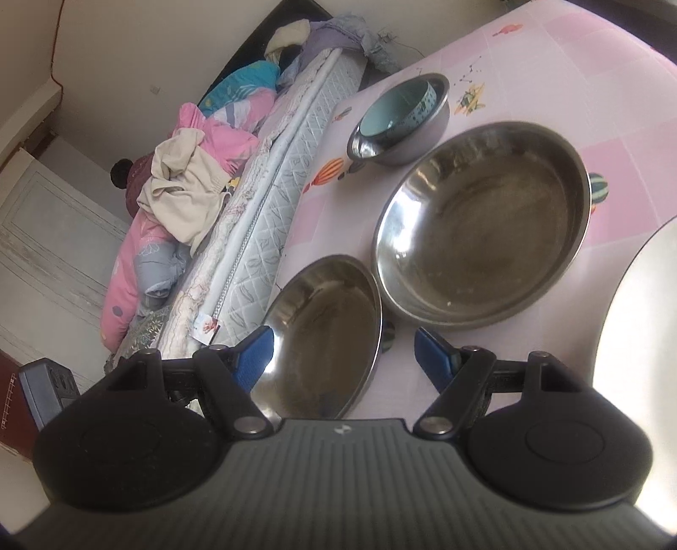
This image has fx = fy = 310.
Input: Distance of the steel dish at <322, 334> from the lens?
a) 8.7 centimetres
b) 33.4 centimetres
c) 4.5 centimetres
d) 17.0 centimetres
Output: b
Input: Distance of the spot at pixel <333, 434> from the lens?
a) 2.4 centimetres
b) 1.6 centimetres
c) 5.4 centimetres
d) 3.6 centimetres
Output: c
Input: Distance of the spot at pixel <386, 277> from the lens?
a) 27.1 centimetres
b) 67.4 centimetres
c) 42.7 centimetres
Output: a
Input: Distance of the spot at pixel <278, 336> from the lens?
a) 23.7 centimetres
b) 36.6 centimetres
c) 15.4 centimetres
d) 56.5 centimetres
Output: b
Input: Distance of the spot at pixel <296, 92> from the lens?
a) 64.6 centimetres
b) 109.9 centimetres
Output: b
